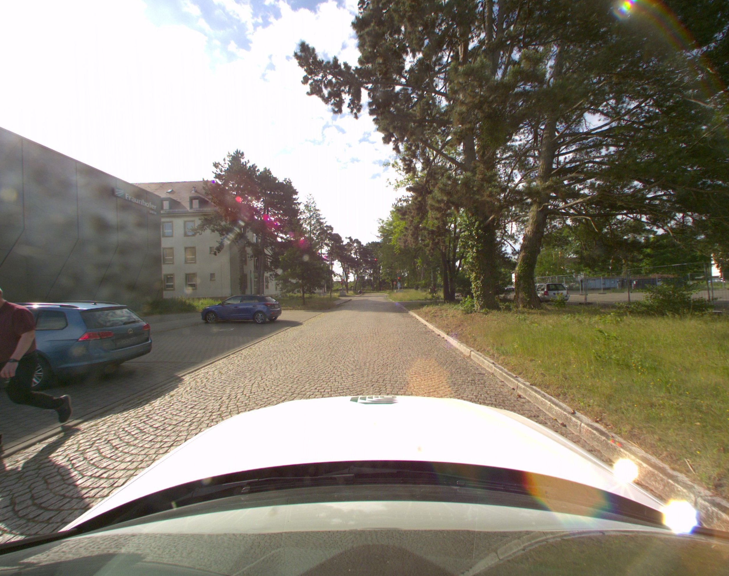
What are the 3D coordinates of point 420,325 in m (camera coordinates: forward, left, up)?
(11.99, -2.40, -1.57)

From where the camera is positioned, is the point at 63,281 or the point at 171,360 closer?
the point at 171,360

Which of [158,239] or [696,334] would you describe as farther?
[158,239]

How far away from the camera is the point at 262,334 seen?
1139 centimetres

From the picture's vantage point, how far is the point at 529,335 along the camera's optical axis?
6117 millimetres

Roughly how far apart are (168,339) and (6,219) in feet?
44.5

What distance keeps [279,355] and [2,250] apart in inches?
723

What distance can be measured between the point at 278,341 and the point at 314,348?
2.12 metres

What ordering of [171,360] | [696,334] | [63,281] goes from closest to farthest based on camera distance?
1. [696,334]
2. [171,360]
3. [63,281]

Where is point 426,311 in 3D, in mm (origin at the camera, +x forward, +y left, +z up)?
(15317, -3396, -1253)

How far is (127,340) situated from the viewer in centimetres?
583

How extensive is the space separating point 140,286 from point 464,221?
25044 millimetres

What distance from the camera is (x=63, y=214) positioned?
17701 mm

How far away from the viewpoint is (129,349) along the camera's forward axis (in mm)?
5789

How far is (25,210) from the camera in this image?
1587cm

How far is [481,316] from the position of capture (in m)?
10.8

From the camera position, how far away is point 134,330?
596cm

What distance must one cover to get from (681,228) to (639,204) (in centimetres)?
149

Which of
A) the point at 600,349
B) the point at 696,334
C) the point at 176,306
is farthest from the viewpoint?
the point at 176,306

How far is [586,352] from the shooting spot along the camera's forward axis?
4.75 m

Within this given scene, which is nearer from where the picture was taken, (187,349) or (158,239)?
(187,349)

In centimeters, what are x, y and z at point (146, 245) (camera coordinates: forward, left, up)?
(2401, 1807, 351)

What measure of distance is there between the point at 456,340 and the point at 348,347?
115 inches
